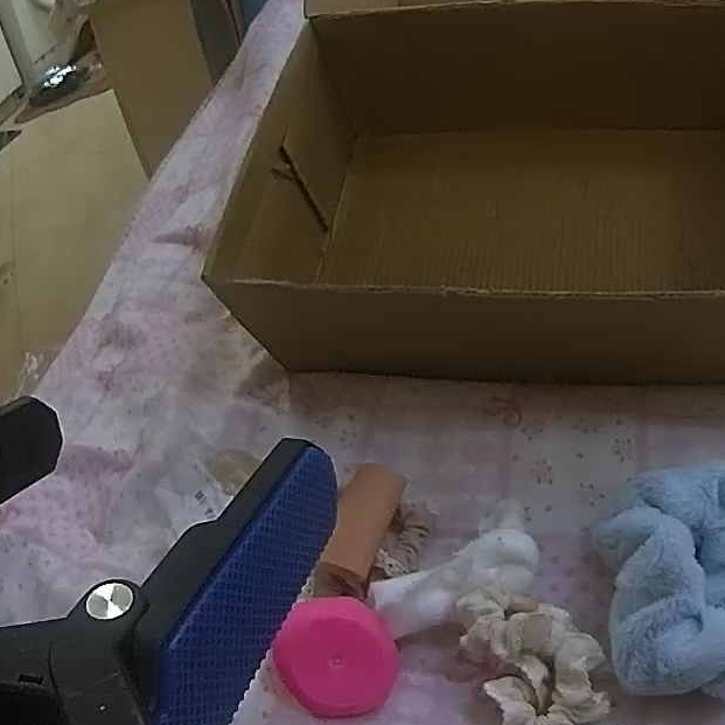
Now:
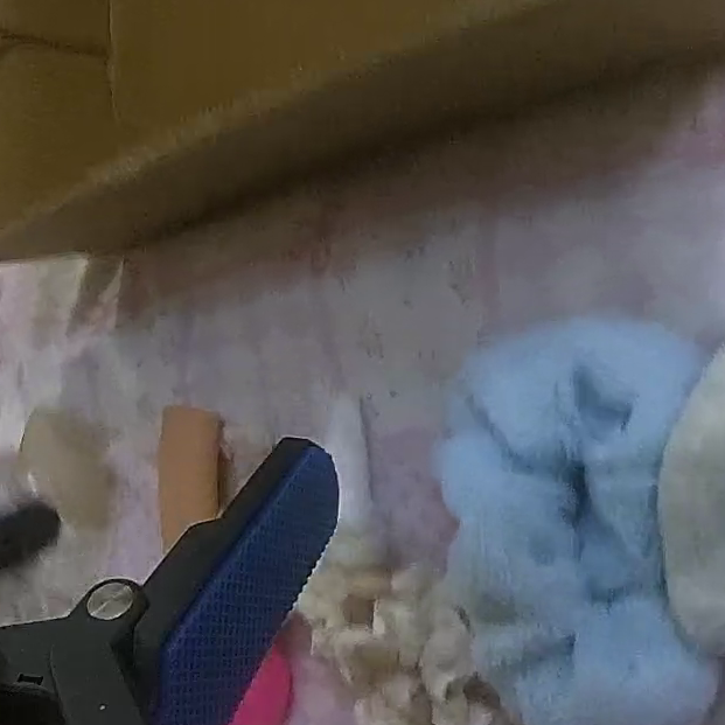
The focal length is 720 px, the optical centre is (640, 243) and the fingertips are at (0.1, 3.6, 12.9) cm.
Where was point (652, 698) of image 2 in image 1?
out of view
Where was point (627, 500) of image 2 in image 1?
out of view
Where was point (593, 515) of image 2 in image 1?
[714, 558]
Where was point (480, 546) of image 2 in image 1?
[664, 545]
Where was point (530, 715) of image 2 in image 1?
[666, 656]
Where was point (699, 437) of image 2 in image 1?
out of view
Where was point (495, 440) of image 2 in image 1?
[660, 510]
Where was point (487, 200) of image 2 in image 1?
[641, 415]
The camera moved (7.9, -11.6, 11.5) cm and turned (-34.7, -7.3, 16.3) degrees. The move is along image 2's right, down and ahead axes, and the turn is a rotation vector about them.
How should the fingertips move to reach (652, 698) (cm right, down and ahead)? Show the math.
Same point in image 1: out of view, so can't triangulate
Depth ≈ 12.1 cm
Right of the camera ≈ 0.2 cm
Down from the camera ≈ 8.9 cm
From the fingertips = (right, down, depth) - fingertips = (0.2, 8.9, 12.1) - (0.1, 3.6, 12.9) = (0.1, 5.3, -0.8) cm
If I closed now, would that point be between the fingertips? no
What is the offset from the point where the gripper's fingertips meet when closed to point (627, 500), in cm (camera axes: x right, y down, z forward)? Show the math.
Same point in image 1: out of view, so can't triangulate
Depth ≈ 14.0 cm
Right of the camera ≈ -0.3 cm
Down from the camera ≈ 5.2 cm
From the fingertips = (right, down, depth) - fingertips = (-0.3, 5.2, 14.0) - (0.1, 3.6, 12.9) = (-0.4, 1.6, 1.1) cm
If I closed now, would that point be between the fingertips? maybe
